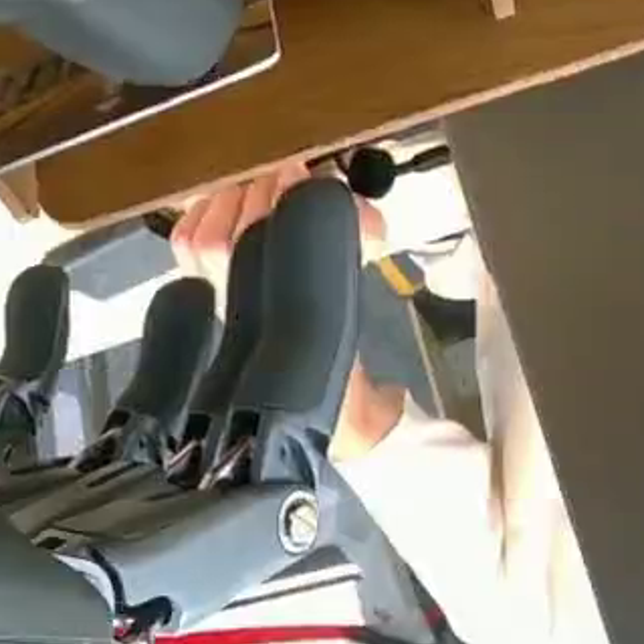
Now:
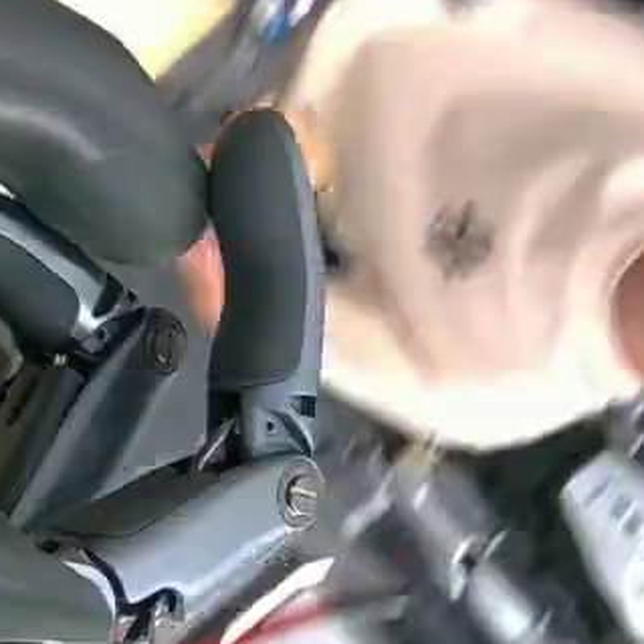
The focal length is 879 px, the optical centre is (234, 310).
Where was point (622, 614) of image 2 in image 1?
out of view
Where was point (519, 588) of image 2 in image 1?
out of view
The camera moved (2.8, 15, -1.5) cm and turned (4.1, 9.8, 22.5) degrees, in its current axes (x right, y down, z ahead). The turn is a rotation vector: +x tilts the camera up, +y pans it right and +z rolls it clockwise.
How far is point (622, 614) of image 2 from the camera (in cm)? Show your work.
Same point in image 1: out of view, so can't triangulate
Estimated depth ≈ 168.7 cm
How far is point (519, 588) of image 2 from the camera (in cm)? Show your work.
Same point in image 1: out of view, so can't triangulate
Estimated depth ≈ 177.1 cm
